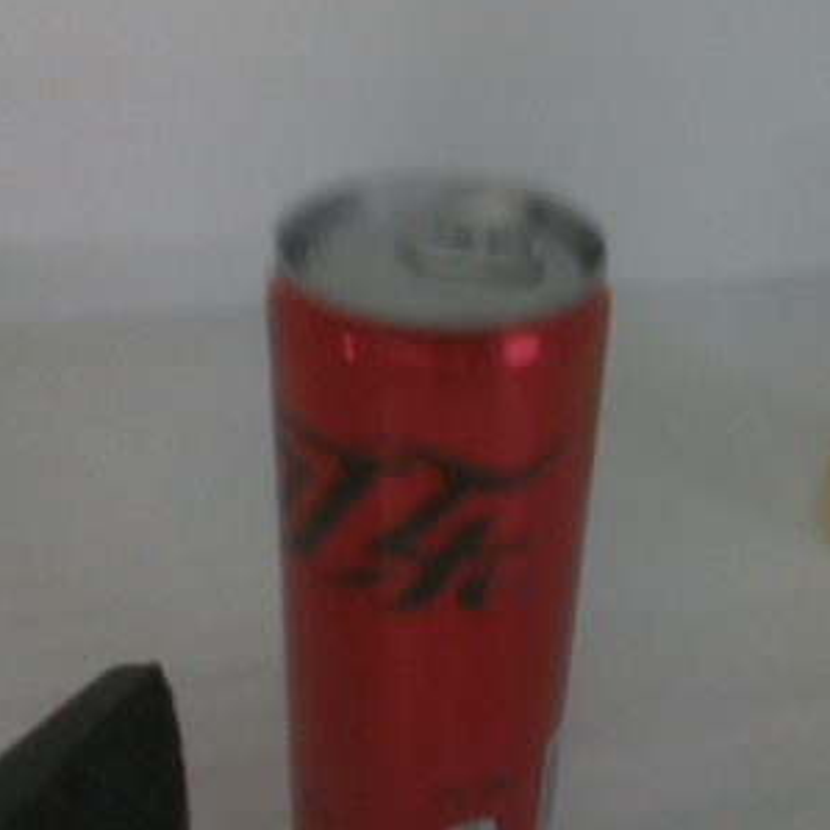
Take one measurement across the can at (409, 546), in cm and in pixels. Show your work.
Real size ≈ 5.4 cm
Edge pixels: (282, 538), (578, 558)
Size in pixels = √((578 - 282)² + (558 - 538)²) = 297 px
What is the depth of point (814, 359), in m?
0.489
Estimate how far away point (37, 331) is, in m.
0.461
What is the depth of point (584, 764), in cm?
30.2
